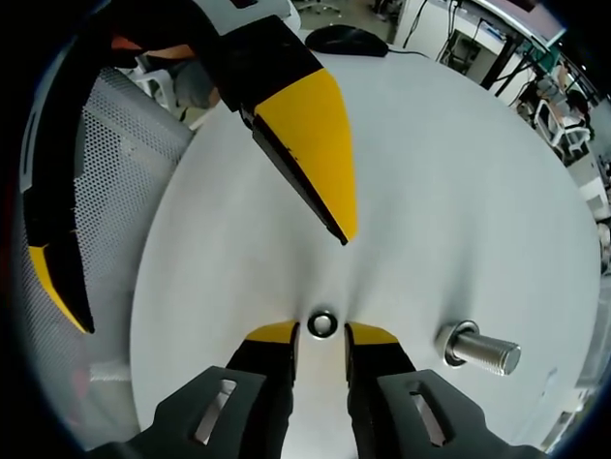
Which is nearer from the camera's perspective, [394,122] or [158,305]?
[158,305]

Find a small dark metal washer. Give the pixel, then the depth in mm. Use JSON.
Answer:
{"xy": [322, 322], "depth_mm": 121}

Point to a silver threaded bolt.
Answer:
(476,347)

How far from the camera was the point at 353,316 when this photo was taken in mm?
121

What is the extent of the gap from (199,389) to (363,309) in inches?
4.16

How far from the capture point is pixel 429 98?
168 millimetres

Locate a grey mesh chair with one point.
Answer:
[110,163]

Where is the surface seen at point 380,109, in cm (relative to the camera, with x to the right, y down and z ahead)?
(6.9, -11.4, 16.2)

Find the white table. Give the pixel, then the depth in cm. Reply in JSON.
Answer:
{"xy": [459, 172], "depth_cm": 14.3}

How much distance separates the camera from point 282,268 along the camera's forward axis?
0.431 ft

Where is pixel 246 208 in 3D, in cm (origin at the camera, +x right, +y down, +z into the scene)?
(-4.2, -1.5, 14.3)

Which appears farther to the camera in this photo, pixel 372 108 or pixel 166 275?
pixel 372 108

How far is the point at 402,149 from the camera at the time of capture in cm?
15.0

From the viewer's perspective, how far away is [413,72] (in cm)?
18.2

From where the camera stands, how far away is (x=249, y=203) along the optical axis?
14.4cm

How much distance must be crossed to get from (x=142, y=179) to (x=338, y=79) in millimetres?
221

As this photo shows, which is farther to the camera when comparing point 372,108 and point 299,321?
point 372,108

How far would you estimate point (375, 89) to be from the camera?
170 mm

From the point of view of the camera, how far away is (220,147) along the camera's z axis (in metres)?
0.159

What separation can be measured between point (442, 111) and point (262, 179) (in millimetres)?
206

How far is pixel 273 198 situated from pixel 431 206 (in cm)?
11.9
